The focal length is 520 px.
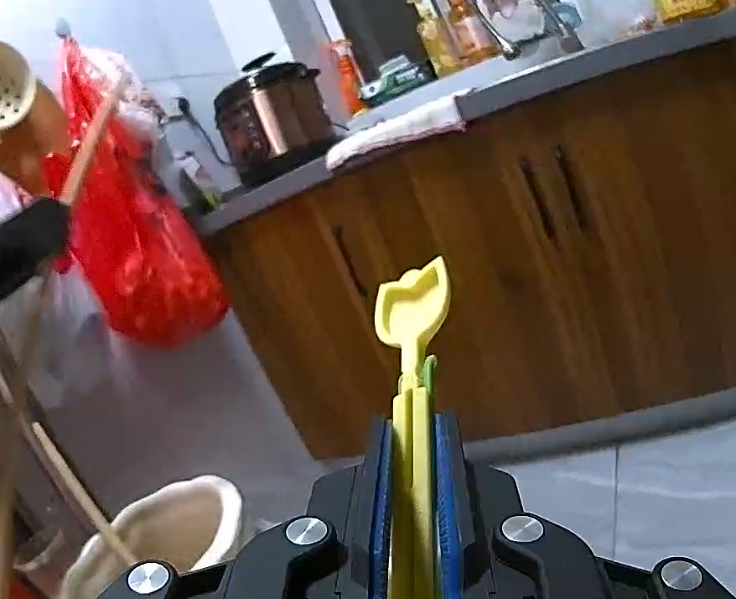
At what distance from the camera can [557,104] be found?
2.580ft

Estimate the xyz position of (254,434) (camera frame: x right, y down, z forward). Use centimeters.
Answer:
(-27.9, 32.6, 120.8)

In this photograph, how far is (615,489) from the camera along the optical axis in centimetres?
89.5

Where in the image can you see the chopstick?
(90, 153)

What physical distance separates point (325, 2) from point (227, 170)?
733mm

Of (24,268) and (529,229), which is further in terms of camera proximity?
(529,229)

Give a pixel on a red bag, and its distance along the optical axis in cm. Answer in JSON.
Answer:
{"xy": [140, 254], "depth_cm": 90.9}

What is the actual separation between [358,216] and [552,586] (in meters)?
0.97

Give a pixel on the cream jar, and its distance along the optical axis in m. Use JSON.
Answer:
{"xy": [182, 523], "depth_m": 0.171}

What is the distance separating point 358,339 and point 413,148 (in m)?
0.44

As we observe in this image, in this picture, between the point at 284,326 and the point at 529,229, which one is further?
the point at 284,326

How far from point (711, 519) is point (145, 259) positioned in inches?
44.73

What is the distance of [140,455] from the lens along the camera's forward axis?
0.91m

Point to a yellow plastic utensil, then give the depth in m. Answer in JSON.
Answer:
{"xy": [412, 304], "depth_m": 0.154}

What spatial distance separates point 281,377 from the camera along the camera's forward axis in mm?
1277

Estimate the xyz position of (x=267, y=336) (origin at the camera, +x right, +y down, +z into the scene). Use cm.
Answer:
(-24.3, 8.9, 123.7)

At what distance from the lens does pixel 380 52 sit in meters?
1.54

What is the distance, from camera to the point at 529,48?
116.2cm

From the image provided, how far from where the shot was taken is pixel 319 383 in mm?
1233

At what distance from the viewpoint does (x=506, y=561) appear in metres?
0.07

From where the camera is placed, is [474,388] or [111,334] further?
[474,388]
